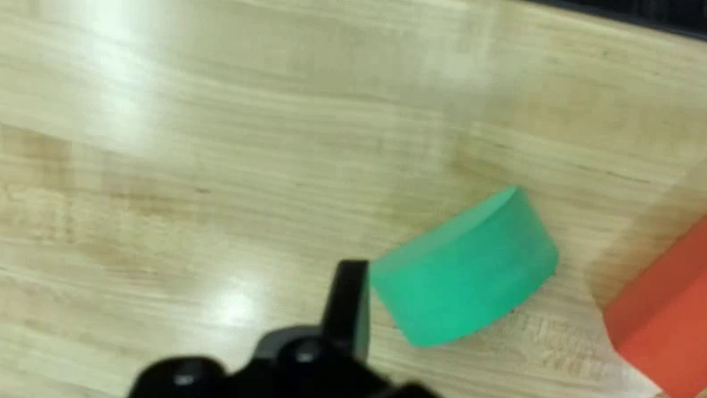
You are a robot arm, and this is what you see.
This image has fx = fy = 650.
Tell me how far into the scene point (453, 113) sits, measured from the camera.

It's roughly 27.5 cm from the lens.

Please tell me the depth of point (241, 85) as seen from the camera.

It's about 29.5 cm away.

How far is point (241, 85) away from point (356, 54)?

roughly 5.4 cm

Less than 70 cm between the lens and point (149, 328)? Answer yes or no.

Yes

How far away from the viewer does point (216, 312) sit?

32.7 cm, roughly.

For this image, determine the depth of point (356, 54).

It's roughly 27.9 cm from the lens.

